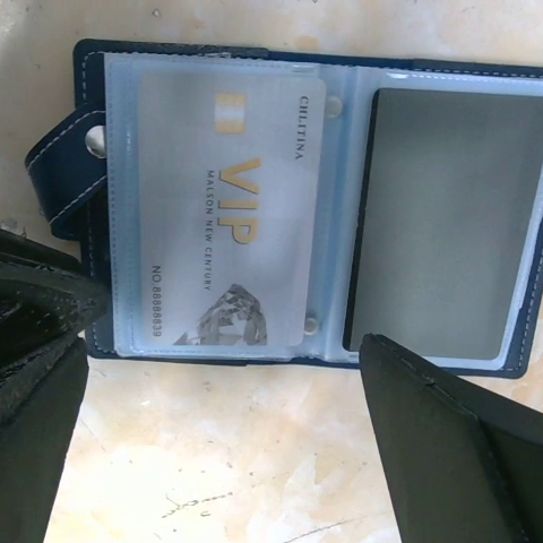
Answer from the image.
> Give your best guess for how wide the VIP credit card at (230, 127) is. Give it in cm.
5.4
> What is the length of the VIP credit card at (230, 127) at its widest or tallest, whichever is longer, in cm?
8.5
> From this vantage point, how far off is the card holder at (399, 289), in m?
0.168
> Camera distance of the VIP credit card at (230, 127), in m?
0.143
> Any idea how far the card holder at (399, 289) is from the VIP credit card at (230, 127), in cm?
7.9
